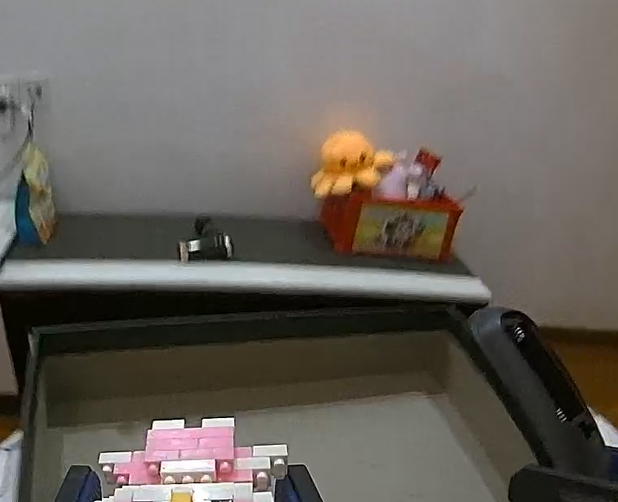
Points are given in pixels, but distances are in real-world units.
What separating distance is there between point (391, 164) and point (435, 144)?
27.0cm

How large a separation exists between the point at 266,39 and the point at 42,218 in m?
0.714

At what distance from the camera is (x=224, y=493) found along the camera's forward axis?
0.290 ft

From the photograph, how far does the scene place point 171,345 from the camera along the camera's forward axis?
0.919 feet

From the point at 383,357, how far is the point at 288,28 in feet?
3.537

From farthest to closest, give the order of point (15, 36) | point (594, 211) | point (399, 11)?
point (594, 211) → point (399, 11) → point (15, 36)

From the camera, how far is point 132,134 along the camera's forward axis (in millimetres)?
1219

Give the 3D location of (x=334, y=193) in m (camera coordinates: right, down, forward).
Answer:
(0.070, -0.150, 1.312)

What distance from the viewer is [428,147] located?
1.432 m

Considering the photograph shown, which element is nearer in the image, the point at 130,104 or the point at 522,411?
the point at 522,411

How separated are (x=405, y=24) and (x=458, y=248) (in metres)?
0.718

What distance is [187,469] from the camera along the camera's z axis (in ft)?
0.308

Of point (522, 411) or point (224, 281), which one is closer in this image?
point (522, 411)

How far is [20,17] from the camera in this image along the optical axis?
100.8 centimetres

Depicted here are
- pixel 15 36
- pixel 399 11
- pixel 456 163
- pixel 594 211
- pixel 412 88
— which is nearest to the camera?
pixel 15 36

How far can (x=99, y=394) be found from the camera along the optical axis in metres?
0.266

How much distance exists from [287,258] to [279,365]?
88.2cm

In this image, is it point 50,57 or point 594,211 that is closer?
point 50,57

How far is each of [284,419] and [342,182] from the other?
0.958 meters

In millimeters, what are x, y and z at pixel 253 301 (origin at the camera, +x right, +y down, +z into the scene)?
(-118, 109, 1071)

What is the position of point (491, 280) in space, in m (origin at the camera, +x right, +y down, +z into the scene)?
(0.648, 0.079, 1.697)

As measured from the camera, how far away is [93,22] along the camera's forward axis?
1.070 m

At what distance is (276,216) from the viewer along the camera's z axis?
141.6 centimetres
